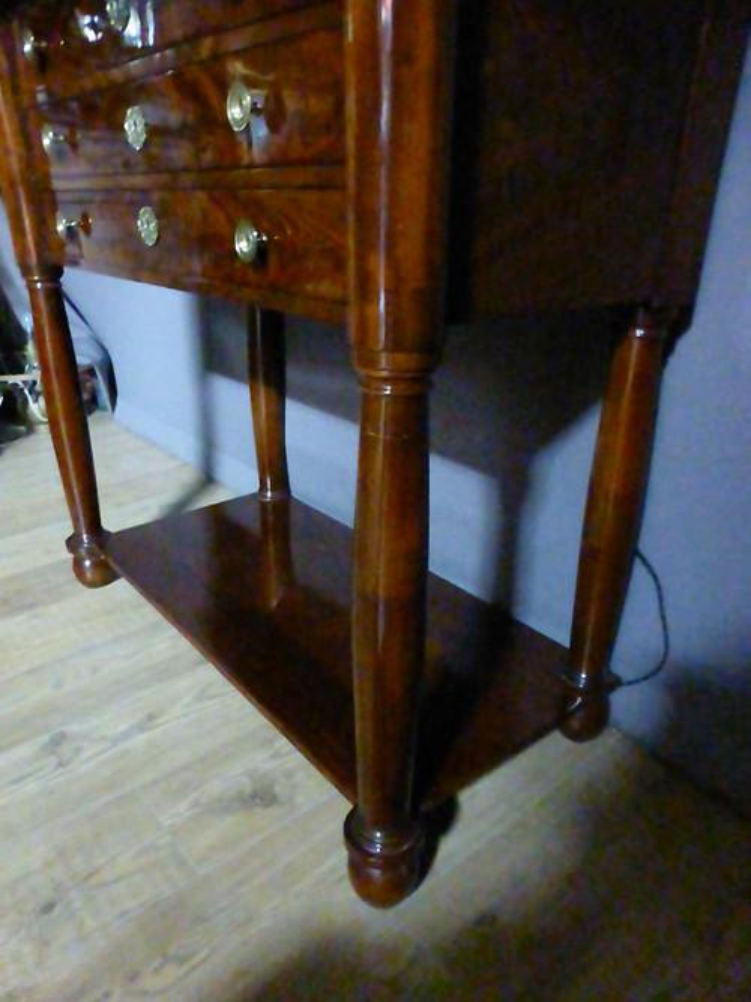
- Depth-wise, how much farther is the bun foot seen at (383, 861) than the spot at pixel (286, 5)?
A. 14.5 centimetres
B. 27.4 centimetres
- A
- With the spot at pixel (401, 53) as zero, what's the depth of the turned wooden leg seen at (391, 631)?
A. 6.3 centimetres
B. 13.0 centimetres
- B
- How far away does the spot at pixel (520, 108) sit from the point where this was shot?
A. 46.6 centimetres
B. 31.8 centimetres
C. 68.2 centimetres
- C
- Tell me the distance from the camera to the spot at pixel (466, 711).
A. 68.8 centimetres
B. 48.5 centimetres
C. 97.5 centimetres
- C
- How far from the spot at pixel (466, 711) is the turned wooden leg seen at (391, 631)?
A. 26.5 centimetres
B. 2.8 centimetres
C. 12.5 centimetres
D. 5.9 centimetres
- A
